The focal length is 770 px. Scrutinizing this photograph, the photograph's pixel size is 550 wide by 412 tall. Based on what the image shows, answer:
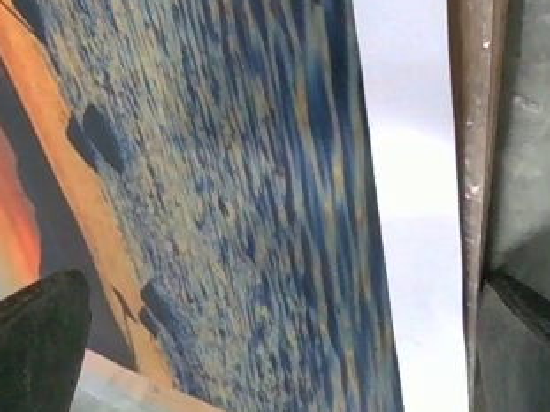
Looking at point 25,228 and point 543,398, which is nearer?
point 543,398

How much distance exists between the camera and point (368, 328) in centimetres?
17.4

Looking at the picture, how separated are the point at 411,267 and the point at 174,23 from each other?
65 mm

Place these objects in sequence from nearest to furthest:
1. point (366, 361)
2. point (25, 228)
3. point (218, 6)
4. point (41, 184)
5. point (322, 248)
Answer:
point (218, 6)
point (322, 248)
point (366, 361)
point (41, 184)
point (25, 228)

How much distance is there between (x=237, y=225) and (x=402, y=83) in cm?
6.5

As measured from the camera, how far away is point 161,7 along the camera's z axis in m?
0.142

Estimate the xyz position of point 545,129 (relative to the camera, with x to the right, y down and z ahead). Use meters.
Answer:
(0.043, -0.012, 0.119)

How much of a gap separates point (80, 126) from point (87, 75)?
19 millimetres

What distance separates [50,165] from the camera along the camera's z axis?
0.206 metres

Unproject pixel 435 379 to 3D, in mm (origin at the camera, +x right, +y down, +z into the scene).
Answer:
(37, 39, 174)

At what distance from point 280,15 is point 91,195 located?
96 millimetres

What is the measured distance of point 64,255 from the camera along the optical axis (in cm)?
23.9

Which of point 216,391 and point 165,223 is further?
point 216,391

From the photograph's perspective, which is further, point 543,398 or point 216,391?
point 216,391

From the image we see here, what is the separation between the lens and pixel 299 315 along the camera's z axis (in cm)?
18.7

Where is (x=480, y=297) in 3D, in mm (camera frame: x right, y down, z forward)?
(39, 18, 145)

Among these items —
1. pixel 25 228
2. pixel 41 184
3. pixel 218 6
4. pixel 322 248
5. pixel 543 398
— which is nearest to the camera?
pixel 543 398

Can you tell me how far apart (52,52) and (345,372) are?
104 millimetres

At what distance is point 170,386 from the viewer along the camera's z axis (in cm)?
26.6

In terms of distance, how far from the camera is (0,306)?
0.123 m

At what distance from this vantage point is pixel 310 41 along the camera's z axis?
5.01 inches

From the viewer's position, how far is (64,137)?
0.629ft
